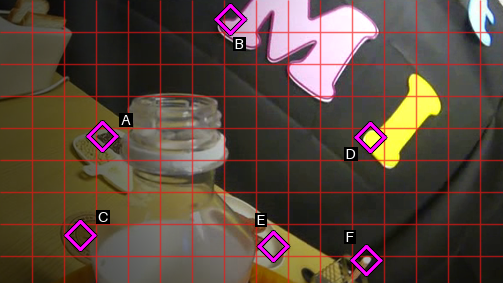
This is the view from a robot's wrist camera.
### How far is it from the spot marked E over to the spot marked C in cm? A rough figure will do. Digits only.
37

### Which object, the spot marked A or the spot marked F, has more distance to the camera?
spot marked A

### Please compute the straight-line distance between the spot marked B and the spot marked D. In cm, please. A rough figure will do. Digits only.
52

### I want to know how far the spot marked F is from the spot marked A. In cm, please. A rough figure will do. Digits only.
53

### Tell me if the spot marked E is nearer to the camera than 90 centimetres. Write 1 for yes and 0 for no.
1

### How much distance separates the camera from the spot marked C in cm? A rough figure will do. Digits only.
27

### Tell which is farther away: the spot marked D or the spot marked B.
spot marked D

